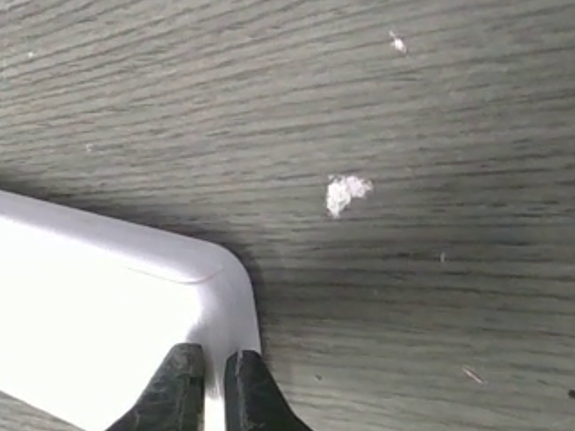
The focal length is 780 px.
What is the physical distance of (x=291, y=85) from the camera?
5.18 inches

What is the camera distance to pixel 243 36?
134 millimetres

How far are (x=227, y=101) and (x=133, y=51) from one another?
0.077 ft

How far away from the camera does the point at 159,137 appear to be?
0.154 metres

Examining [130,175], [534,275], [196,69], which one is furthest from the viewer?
[130,175]

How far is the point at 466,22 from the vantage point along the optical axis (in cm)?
11.2

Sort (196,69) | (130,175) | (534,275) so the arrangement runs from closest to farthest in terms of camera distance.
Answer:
(534,275)
(196,69)
(130,175)

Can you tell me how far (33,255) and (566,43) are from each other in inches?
4.49

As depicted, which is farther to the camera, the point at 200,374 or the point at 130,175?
the point at 130,175

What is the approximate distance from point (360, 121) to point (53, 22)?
0.238 feet

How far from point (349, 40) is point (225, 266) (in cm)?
4.9

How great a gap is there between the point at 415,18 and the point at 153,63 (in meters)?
0.055

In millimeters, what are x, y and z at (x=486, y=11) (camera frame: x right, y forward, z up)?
(27, 110, 27)

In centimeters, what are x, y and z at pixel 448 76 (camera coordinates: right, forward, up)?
(2.3, 11.6, 2.0)

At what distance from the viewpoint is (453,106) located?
0.117 metres

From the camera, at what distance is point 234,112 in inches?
5.55

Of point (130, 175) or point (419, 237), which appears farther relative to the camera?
point (130, 175)

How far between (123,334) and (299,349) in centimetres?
3.7

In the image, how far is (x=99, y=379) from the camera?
16.7 cm

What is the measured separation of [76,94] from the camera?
16.4 cm

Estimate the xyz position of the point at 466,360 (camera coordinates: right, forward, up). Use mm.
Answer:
(30, 132, -24)

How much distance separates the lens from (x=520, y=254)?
0.119 m

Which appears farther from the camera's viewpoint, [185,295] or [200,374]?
[185,295]
